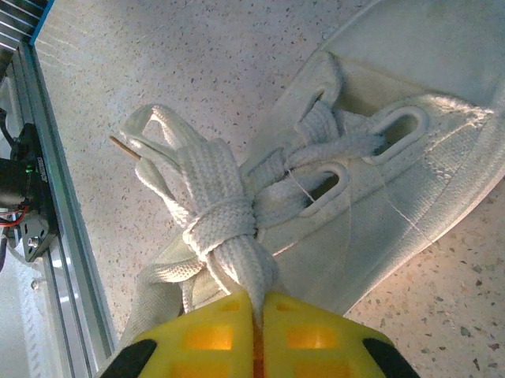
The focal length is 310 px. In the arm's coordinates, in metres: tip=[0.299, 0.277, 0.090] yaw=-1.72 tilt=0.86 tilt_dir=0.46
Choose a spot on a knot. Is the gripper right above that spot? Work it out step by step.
Knot: at (222, 221)
Spot straight below the gripper: (345, 285)
Error right in the picture ≈ -0.009 m
Error up in the picture ≈ 0.026 m
Picture right, in the arm's axes = (cos(yaw), sin(yaw)) = (cos(-1.72), sin(-1.72)) = (-0.149, -0.989)
Picture up, in the arm's axes = (-sin(yaw), cos(yaw)) = (0.989, -0.149)
Move = error right × picture right + error up × picture up = -0.009 × (-0.149, -0.989) + 0.026 × (0.989, -0.149) = (0.027, 0.005) m
Target = tip + move = (0.299, 0.277) + (0.027, 0.005) = (0.326, 0.282) m
Length of the move = √(0.027² + 0.005²) = 0.027 m
Lined up (within 0.02 m)? 0.027 ≥ 0.02, so no
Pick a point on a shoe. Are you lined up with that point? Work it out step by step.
Shoe: at (418, 165)
Spot straight below the gripper: (345, 285)
Error right in the picture ≈ 0.044 m
Error up in the picture ≈ 0.044 m
Picture right, in the arm's axes = (cos(yaw), sin(yaw)) = (cos(-1.72), sin(-1.72)) = (-0.149, -0.989)
Picture up, in the arm's axes = (-sin(yaw), cos(yaw)) = (0.989, -0.149)
Move = error right × picture right + error up × picture up = 0.044 × (-0.149, -0.989) + 0.044 × (0.989, -0.149) = (0.037, -0.050) m
Target = tip + move = (0.299, 0.277) + (0.037, -0.050) = (0.336, 0.227) m
Length of the move = √(0.037² + (-0.050)²) = 0.062 m
Lined up (within 0.02 m)? 0.062 ≥ 0.02, so no
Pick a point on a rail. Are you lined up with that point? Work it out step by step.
Rail: at (65, 189)
Spot straight below the gripper: (345, 285)
Error right in the picture ≈ -0.328 m
Error up in the picture ≈ 0.096 m
Picture right, in the arm's axes = (cos(yaw), sin(yaw)) = (cos(-1.72), sin(-1.72)) = (-0.149, -0.989)
Picture up, in the arm's axes = (-sin(yaw), cos(yaw)) = (0.989, -0.149)
Move = error right × picture right + error up × picture up = -0.328 × (-0.149, -0.989) + 0.096 × (0.989, -0.149) = (0.144, 0.310) m
Target = tip + move = (0.299, 0.277) + (0.144, 0.310) = (0.443, 0.587) m
Length of the move = √(0.144² + 0.310²) = 0.342 m
Lined up (within 0.02 m)? 0.342 ≥ 0.02, so no
